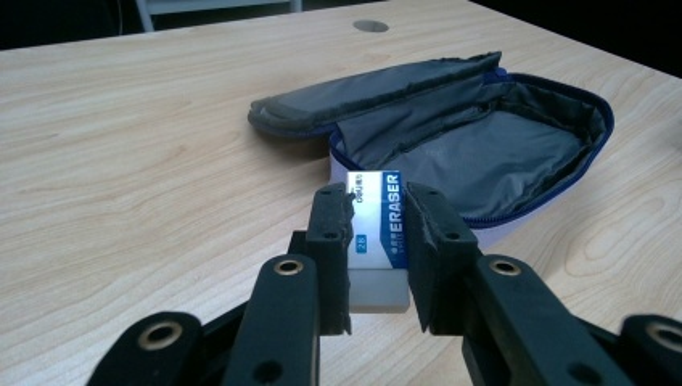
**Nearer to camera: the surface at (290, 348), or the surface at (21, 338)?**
The surface at (290, 348)

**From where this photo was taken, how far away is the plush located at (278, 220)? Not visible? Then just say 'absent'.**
absent

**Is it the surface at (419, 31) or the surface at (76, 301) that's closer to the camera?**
The surface at (76, 301)

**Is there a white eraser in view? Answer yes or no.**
Yes

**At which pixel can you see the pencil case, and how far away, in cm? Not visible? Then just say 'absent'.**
(473, 135), 28.5 cm

